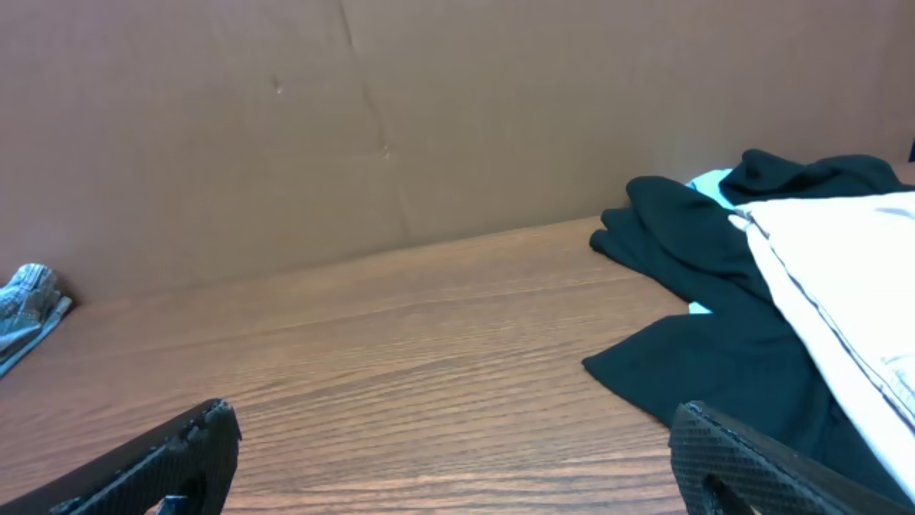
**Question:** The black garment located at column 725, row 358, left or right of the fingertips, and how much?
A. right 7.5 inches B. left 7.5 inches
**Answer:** A

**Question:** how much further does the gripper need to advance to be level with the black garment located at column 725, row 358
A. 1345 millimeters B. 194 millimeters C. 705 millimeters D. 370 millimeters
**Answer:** B

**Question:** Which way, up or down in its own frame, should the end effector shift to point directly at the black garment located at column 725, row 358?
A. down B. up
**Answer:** A

